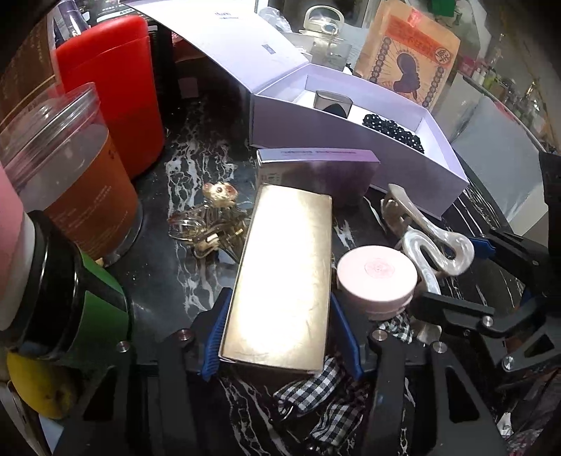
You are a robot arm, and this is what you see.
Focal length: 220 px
**Which direction, right or left, would a robot push the gold box located at (x=279, y=307) to get it to the red canister?**
left

**For grasp planning: is the width of the gold box located at (x=279, y=307) more than 2 centimeters?**
Yes.

**Take the red canister as the reference point: in the frame, is the gold box located at (x=279, y=307) up or down from it?**
down

